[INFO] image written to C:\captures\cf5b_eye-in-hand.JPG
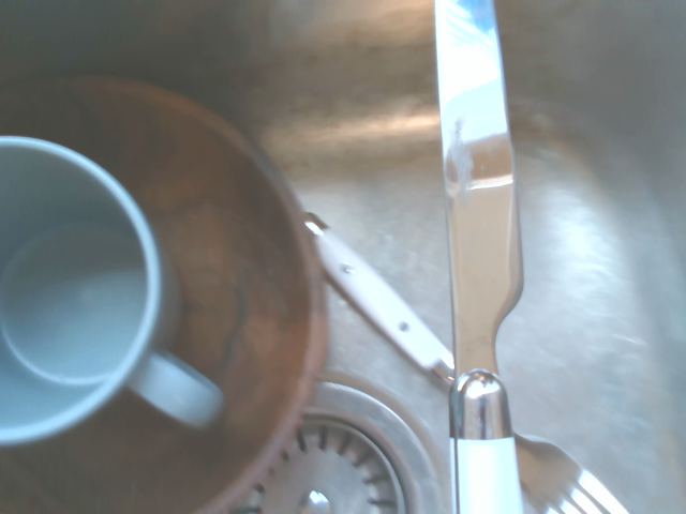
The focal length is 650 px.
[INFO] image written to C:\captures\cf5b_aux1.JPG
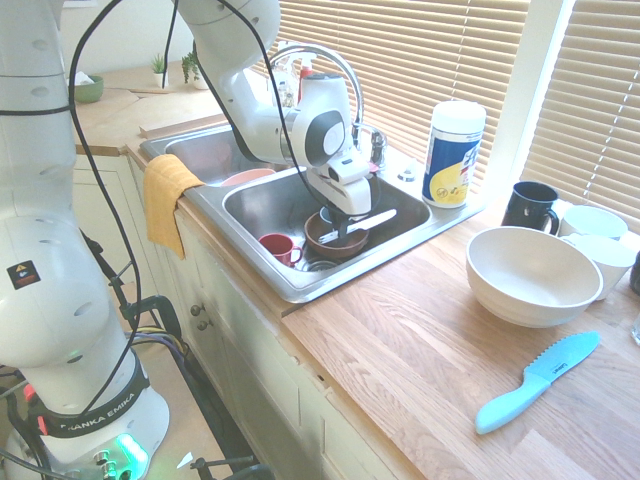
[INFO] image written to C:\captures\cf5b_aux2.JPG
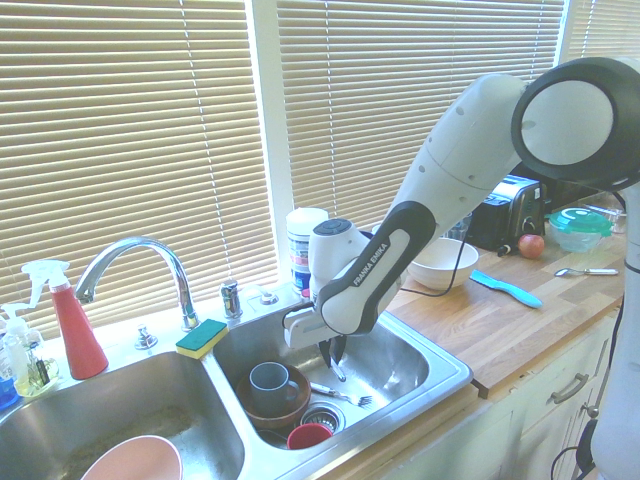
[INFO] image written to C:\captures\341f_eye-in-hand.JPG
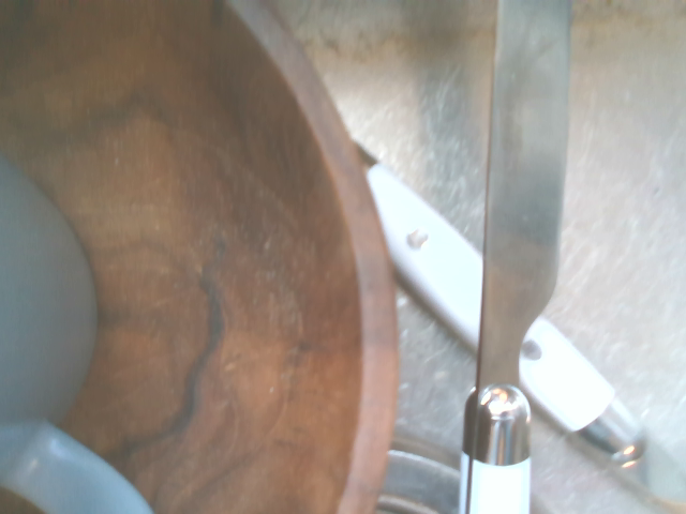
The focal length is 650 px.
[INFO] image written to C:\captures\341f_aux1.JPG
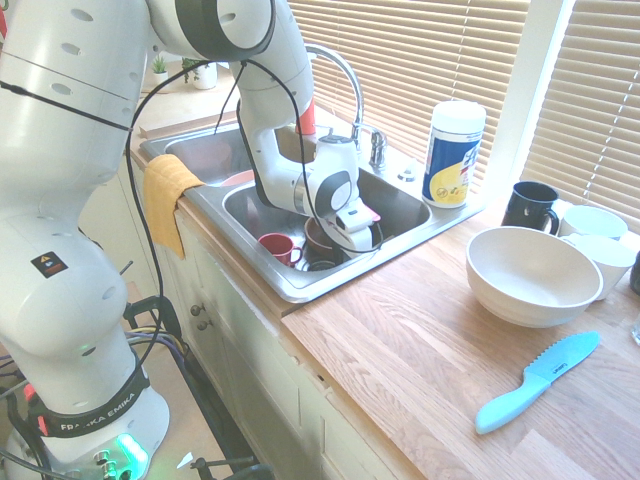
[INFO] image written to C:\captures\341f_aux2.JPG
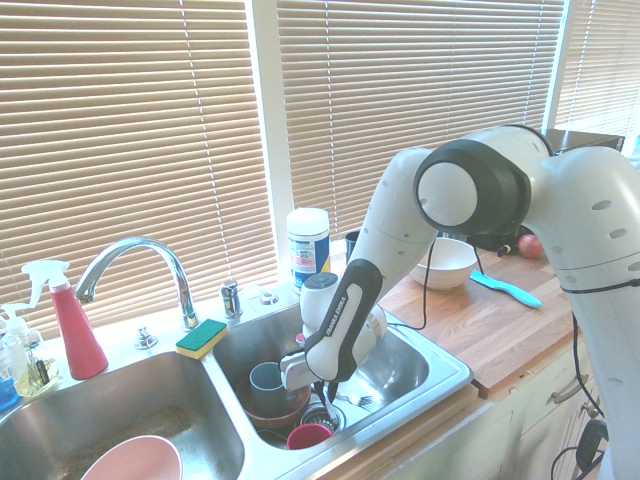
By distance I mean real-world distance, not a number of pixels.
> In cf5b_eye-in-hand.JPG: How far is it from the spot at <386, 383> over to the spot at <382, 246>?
It comes to 58 millimetres.
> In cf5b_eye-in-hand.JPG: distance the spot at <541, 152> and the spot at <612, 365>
94 millimetres
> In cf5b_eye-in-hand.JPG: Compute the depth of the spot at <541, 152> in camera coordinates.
Its depth is about 282 millimetres.
